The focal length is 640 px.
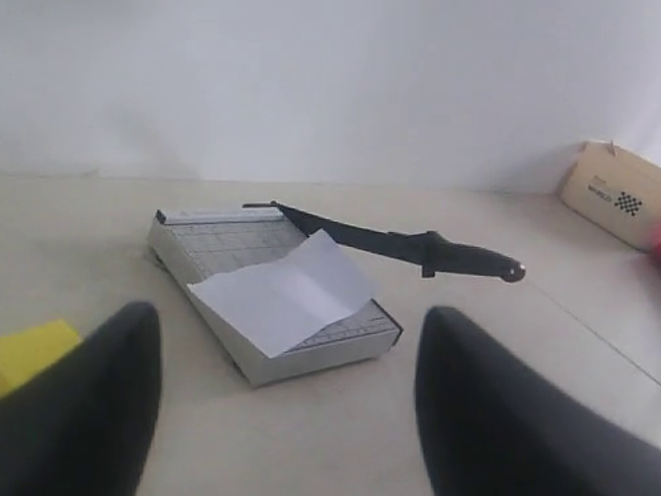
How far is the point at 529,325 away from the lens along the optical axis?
2.866ft

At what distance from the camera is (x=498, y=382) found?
98 millimetres

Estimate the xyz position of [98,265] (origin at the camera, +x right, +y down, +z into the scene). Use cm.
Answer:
(-23.0, 1.8, 62.5)

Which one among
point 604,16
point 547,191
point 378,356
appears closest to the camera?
point 378,356

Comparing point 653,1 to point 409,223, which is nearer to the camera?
point 409,223

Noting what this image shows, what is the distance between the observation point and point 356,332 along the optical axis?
630 millimetres

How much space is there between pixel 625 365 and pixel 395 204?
15.62 inches

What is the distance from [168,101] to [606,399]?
626 millimetres

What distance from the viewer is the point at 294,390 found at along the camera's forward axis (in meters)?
0.584

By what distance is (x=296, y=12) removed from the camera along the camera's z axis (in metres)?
0.785

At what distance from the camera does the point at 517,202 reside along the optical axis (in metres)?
1.318

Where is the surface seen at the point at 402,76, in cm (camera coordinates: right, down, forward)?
(10.9, -26.1, 96.4)

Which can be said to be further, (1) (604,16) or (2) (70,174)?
(1) (604,16)

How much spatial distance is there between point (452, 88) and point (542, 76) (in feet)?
0.747

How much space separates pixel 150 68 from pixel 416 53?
420 mm

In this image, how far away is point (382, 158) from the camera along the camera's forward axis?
1.058 m

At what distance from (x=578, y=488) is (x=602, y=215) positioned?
140.7 centimetres

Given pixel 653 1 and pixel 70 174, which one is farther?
pixel 653 1

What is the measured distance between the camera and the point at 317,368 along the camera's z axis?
60.5 cm

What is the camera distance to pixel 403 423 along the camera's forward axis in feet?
1.984

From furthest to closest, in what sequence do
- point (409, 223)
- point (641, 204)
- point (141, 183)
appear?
point (641, 204)
point (409, 223)
point (141, 183)

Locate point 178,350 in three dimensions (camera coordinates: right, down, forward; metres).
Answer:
(-0.135, 0.091, 0.568)

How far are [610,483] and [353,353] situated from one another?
0.563 meters
